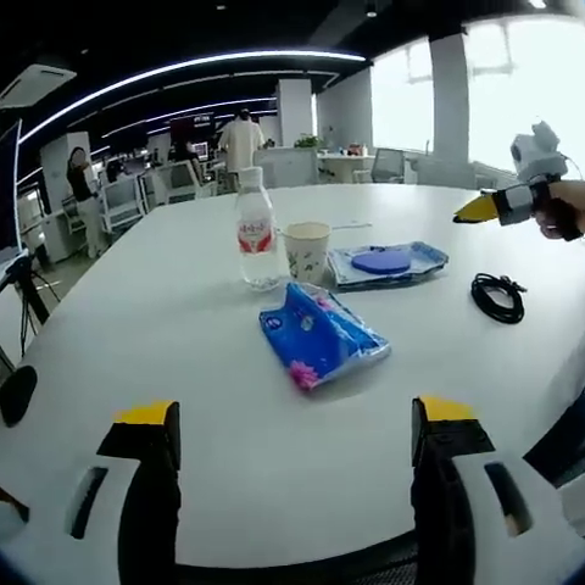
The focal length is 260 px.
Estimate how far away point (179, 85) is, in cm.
375.4
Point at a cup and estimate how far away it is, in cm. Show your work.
Position in the image: (310, 250)
Edges: (285, 248), (326, 254)
Size in pixels = sqrt((326 - 285)**2 + (254 - 248)**2) = 41 px
Physical size ~ 5.8 cm
Distance from the camera = focal length * physical size / size in pixels = 260 * 5.8 / 41 = 36.8 cm
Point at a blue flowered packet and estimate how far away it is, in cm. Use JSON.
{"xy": [318, 340], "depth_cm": 26.6}
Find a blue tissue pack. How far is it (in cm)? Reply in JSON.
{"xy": [427, 258], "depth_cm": 41.3}
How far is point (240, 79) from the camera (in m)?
4.260
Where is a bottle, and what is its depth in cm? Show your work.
Position in the image: (256, 230)
Edges: (238, 231), (274, 227)
Size in pixels = sqrt((274 - 238)**2 + (231 - 227)**2) = 36 px
Physical size ~ 4.9 cm
Distance from the camera = focal length * physical size / size in pixels = 260 * 4.9 / 36 = 35.4 cm
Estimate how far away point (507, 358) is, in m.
0.225
